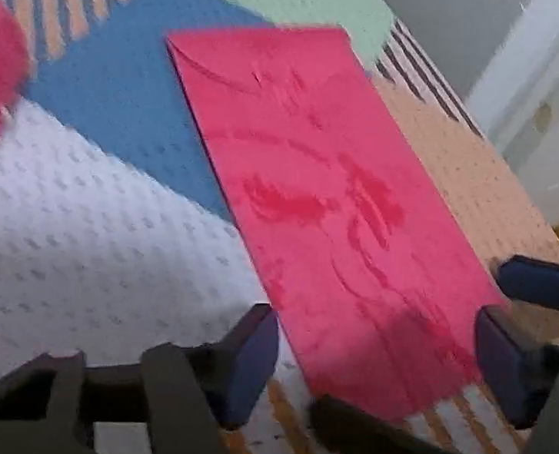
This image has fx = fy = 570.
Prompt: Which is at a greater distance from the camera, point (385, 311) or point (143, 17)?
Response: point (143, 17)

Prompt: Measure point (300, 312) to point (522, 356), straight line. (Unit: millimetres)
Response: 94 millimetres

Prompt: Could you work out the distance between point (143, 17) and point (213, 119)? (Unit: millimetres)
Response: 75 millimetres

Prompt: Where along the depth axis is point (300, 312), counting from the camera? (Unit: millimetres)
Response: 189 millimetres

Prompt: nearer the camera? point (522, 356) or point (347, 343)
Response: point (522, 356)

